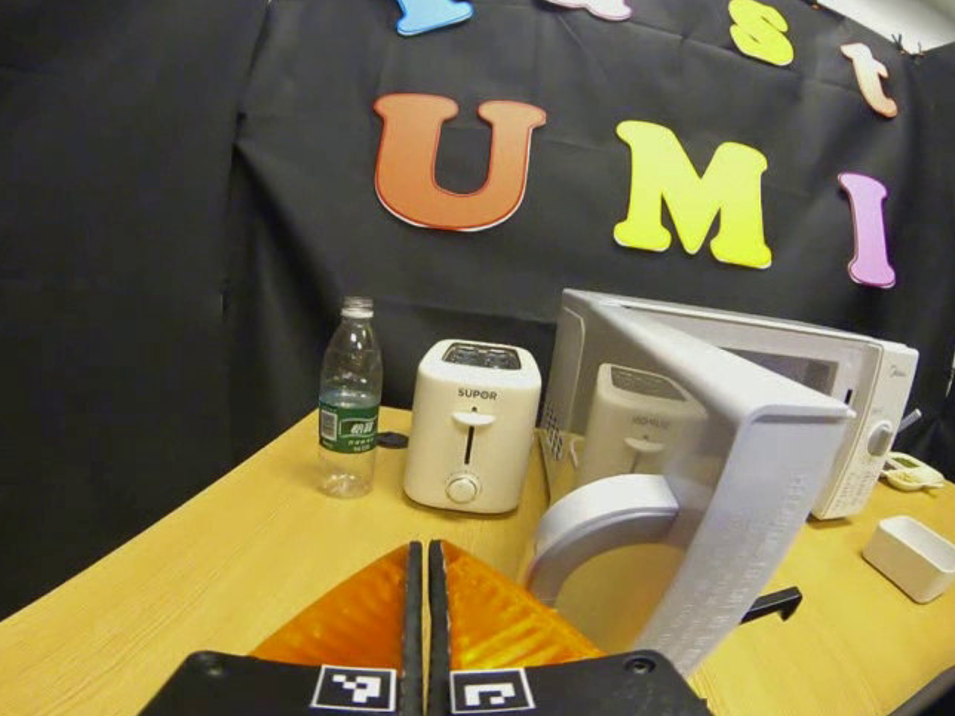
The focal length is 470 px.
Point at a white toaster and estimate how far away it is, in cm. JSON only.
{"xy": [481, 384], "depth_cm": 40.7}
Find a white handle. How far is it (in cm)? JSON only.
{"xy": [613, 525], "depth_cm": 12.2}
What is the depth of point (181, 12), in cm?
52.0
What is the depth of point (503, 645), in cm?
8.0
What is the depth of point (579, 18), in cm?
73.3
